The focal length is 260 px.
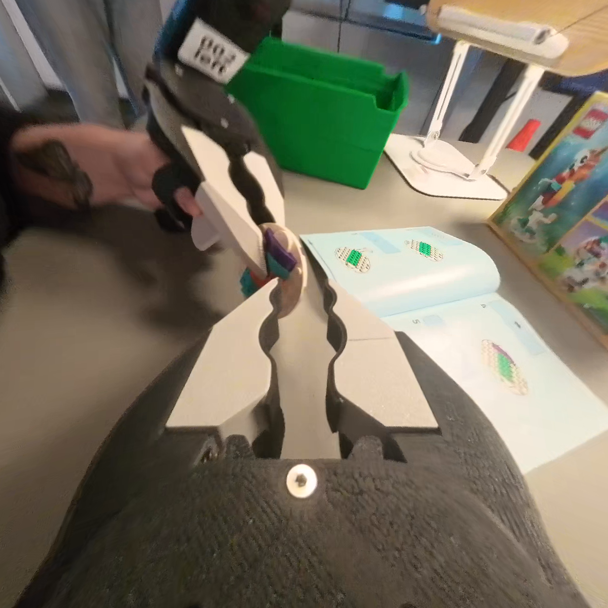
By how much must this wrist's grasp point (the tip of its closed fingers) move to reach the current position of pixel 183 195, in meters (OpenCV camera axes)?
(-0.079, -0.058, 0.014)

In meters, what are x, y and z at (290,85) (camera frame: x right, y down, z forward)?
(-0.015, -0.237, 0.276)

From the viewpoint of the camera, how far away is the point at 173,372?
7.9cm

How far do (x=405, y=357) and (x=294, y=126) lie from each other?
12.90 inches

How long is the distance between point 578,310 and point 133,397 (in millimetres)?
384

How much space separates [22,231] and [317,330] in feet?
0.890

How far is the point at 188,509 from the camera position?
4.7 centimetres

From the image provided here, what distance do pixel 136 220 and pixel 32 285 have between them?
98mm

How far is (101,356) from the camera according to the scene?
167 mm

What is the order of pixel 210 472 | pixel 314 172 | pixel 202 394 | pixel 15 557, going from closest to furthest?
pixel 210 472 < pixel 202 394 < pixel 15 557 < pixel 314 172

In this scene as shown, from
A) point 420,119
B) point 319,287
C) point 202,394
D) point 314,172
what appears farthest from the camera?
point 420,119

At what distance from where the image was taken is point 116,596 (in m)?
0.038

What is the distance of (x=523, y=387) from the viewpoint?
19.3 cm

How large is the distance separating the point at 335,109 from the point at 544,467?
0.362m

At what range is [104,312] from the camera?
0.609 feet

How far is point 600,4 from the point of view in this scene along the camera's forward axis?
23.7 centimetres

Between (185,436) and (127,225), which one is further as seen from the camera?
(127,225)

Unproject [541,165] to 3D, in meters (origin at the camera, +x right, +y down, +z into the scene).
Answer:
(0.258, -0.151, 0.277)

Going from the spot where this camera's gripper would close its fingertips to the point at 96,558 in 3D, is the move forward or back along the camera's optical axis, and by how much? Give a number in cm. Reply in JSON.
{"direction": "back", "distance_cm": 11.2}

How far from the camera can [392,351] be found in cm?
8.6

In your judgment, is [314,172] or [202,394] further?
[314,172]

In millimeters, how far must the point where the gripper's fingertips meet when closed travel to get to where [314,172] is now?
261

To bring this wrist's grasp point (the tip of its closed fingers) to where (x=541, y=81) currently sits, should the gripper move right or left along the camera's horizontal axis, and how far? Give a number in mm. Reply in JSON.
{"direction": "right", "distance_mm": 936}

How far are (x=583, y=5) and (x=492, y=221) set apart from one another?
0.665 feet

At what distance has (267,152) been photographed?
0.210 metres

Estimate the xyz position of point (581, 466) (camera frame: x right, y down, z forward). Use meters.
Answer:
(0.177, 0.104, 0.163)

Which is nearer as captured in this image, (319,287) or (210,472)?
(210,472)
